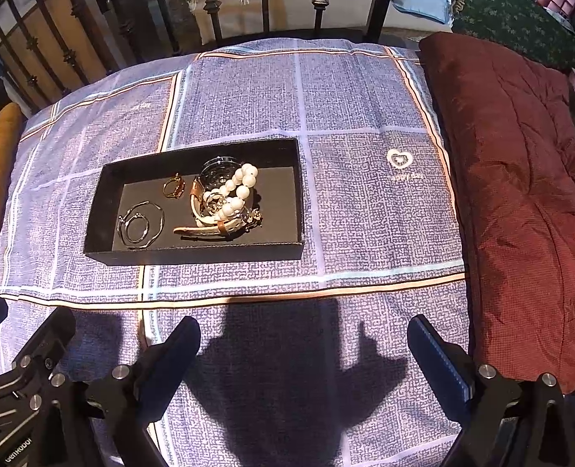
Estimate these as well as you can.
Give me the depth of the point at (232, 90). Use a full sentence.
From the lens, the point at (232, 90) is about 0.278 meters away.
Give me the depth of the point at (226, 388). Use a full sentence.
From the lens, the point at (226, 388) is about 0.174 meters away.
Give me the depth of the point at (502, 131). Use a full sentence.
From the lens, the point at (502, 131) is about 0.177 meters away.
Give me the depth of the point at (394, 183). Use a full sentence.
From the lens, the point at (394, 183) is about 0.232 meters away.
Give me the depth of the point at (311, 182). Use a full sentence.
From the lens, the point at (311, 182) is about 0.236 meters away.
Give me the depth of the point at (355, 53). Use a full sentence.
From the lens, the point at (355, 53) is about 0.295 meters away.
So how far away from us is the point at (365, 206) in this picture? Use a full sentence.
The z-distance from the camera to the point at (365, 206) is 0.229 meters.
how far between the point at (394, 183) and the point at (365, 206)
Use a full sentence.
In the real scene, the point at (394, 183) and the point at (365, 206) are separated by 0.040 meters, point to point.
